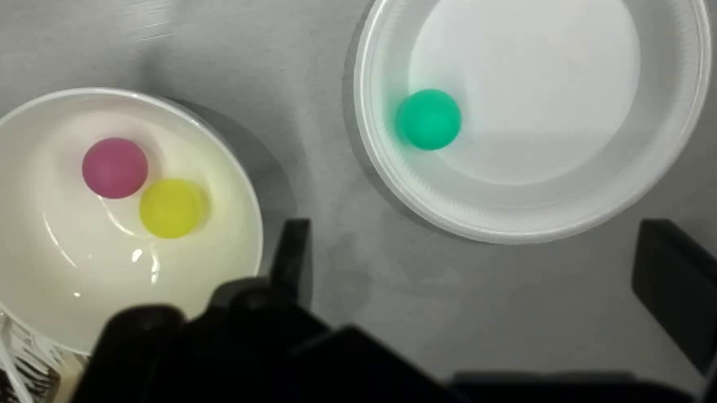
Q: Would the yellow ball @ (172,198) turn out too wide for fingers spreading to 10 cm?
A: nope
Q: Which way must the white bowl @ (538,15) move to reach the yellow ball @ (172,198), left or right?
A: left
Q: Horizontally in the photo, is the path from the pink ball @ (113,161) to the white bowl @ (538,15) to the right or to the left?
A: right
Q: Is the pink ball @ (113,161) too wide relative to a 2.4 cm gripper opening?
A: yep
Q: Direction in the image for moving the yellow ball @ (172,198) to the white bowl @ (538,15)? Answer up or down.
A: up
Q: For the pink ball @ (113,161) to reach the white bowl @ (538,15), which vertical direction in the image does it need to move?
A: up
